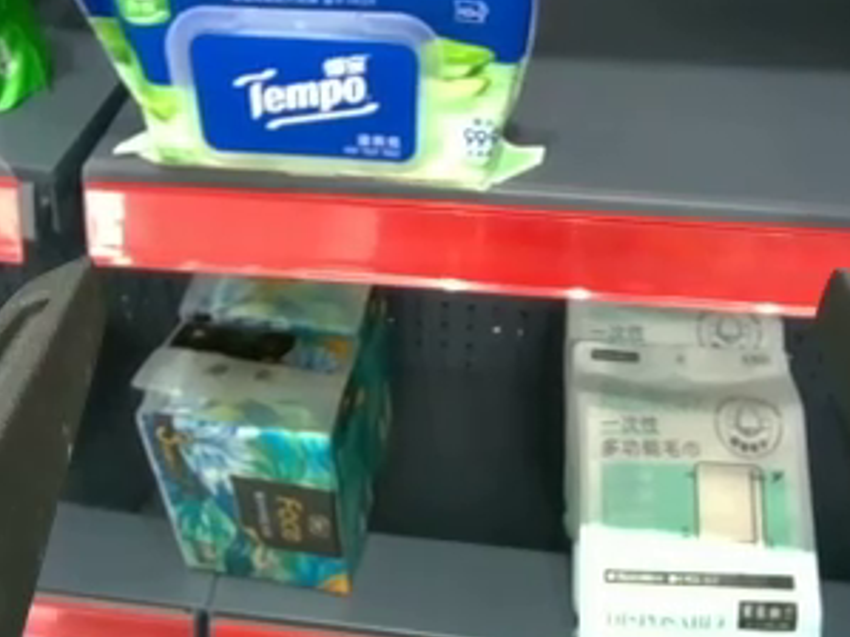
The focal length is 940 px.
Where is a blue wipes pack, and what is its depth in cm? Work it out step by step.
Location: (319, 55)
Edges: (102, 45), (523, 60)
Apparent span = √((523 - 102)² + (60 - 45)²) = 421 px
Actual span ≈ 18.0 cm
Depth = focal length × actual span / apparent span = 940 × 18.0 / 421 = 40.2 cm
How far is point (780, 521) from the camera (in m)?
0.680
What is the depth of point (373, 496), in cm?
77.0
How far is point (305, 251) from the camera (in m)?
0.428
